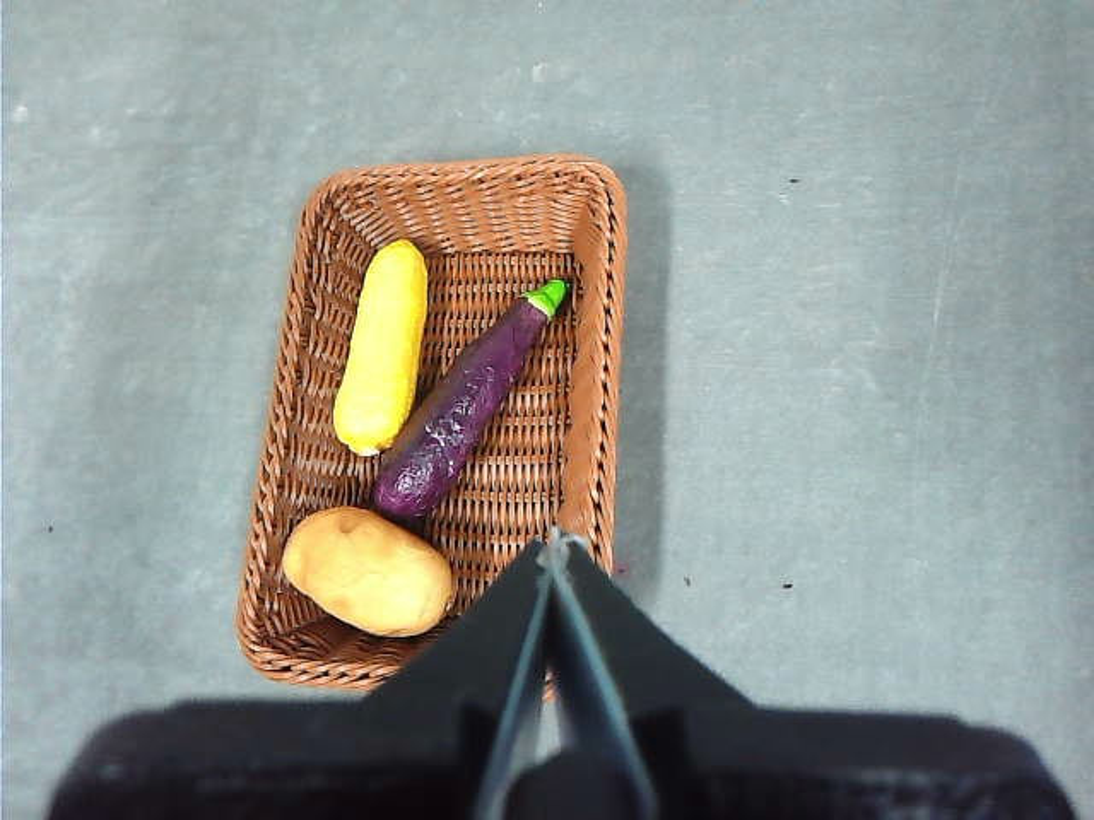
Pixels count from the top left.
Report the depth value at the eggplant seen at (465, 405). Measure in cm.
41.7 cm.
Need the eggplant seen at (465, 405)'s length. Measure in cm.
14.9 cm.
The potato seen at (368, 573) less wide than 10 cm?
Yes.
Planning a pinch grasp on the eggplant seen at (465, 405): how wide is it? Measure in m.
0.034 m.
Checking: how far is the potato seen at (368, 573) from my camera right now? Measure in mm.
385 mm.
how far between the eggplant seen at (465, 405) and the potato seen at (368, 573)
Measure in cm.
10.0 cm.
